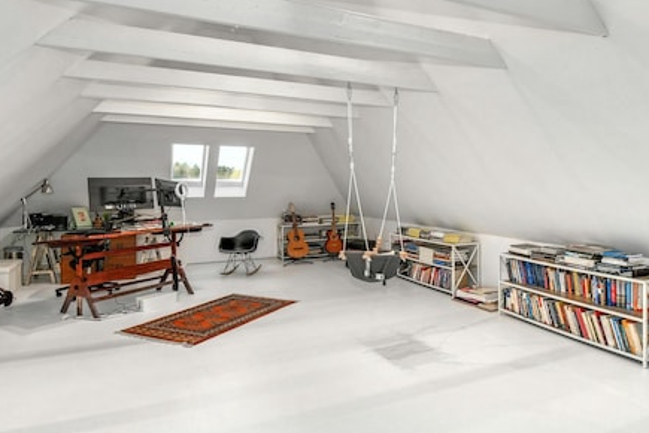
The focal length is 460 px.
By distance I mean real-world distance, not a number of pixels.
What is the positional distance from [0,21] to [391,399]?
11.0 feet

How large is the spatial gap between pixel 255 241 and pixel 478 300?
3862 millimetres

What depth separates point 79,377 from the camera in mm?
3988

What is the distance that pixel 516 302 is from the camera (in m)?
5.17

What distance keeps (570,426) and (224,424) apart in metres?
2.24

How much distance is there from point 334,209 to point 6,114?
6581 mm

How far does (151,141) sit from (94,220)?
1579mm

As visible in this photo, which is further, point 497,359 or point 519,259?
point 519,259

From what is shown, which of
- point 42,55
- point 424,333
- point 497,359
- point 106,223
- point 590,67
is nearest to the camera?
point 590,67

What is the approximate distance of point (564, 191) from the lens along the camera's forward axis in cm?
419

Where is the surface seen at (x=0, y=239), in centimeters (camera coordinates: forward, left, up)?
(763, 497, -33)

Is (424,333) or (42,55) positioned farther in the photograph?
(424,333)

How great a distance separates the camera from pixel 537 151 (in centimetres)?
399

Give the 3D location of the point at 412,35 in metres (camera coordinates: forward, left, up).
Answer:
(3.21, -0.65, 1.32)

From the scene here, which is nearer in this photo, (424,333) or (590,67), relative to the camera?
(590,67)

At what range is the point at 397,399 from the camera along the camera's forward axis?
3.34 m

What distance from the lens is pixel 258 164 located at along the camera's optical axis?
8611 mm

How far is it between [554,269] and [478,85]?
2.18 m

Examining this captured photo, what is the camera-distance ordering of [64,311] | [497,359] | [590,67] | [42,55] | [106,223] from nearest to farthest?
[590,67] → [42,55] → [497,359] → [64,311] → [106,223]

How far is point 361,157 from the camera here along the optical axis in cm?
708

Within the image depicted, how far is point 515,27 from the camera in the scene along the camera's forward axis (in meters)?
3.08

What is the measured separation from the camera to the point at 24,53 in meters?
3.15

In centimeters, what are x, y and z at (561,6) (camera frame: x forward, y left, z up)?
(242, -135, 119)
